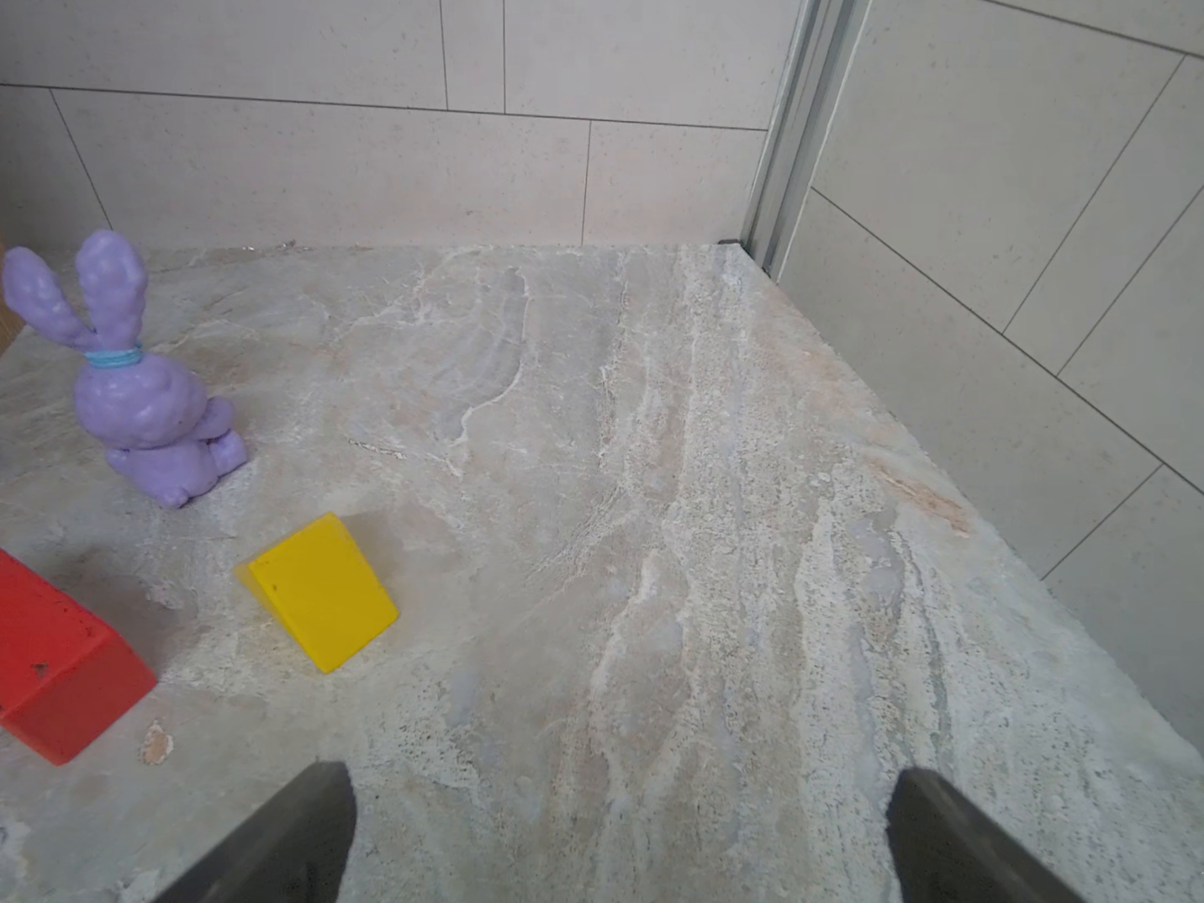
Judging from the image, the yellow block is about 4.2 centimeters long.
